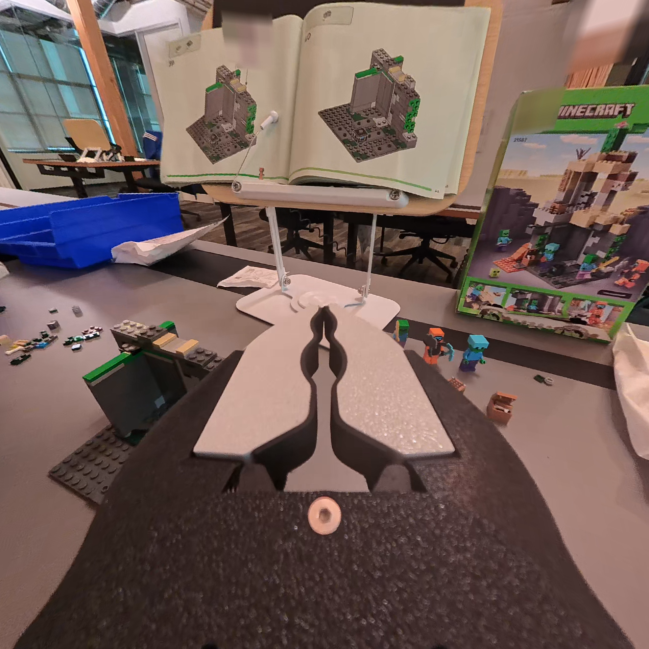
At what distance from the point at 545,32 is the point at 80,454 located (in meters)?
6.990

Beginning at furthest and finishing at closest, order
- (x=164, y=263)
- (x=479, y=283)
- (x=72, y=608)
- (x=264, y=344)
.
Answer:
(x=164, y=263), (x=479, y=283), (x=264, y=344), (x=72, y=608)

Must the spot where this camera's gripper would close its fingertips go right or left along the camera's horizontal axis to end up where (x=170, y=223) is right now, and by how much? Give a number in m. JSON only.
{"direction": "left", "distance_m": 0.382}

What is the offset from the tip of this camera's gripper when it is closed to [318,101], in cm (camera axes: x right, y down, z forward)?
(-0.7, -23.0, 14.7)

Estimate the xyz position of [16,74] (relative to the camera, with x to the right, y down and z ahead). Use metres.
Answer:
(-5.428, -4.399, 4.791)

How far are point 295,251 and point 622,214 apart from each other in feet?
8.613

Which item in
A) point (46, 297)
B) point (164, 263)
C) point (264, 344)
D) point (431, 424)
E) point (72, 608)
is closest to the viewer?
point (72, 608)

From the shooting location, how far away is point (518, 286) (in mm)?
373

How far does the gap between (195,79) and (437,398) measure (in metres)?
0.466

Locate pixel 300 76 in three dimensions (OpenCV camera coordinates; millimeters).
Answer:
(-27, -280, 308)

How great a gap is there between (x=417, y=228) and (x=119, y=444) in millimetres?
1739

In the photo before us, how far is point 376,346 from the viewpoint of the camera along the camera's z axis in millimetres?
98

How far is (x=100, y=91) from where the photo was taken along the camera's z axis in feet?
11.013

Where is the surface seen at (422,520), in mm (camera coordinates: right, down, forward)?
(18, 35, 49)

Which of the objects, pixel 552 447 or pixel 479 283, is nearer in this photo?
pixel 552 447

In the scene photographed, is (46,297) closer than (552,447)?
No

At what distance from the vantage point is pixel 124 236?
578mm

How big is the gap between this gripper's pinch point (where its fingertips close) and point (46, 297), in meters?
0.552

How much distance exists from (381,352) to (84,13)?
520.4 centimetres

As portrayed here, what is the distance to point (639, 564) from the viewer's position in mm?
167

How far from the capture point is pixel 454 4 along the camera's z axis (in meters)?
0.271

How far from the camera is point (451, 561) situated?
1.74 inches

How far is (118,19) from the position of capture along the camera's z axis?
423.8cm

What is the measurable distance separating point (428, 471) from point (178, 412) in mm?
64

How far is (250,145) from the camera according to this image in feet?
1.055

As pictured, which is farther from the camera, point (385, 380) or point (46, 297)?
point (46, 297)

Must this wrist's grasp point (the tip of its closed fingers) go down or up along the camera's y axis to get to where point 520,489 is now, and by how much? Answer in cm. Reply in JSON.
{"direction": "down", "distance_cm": 4.3}
